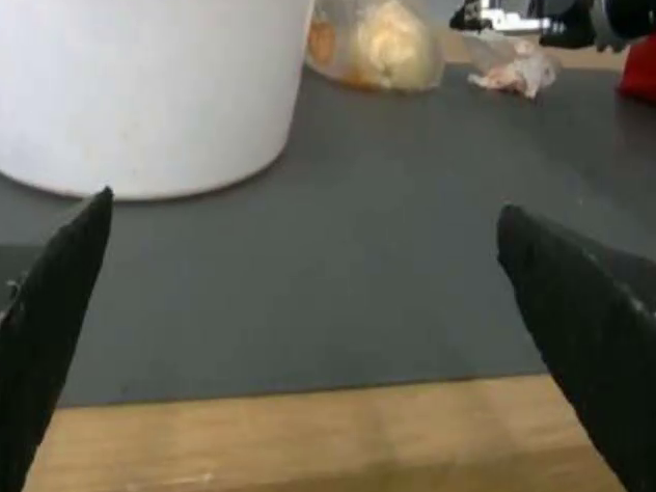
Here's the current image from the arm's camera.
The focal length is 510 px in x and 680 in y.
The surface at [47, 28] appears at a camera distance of 19 centimetres.
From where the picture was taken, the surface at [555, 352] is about 12 centimetres away.
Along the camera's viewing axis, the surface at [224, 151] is 25 centimetres out.
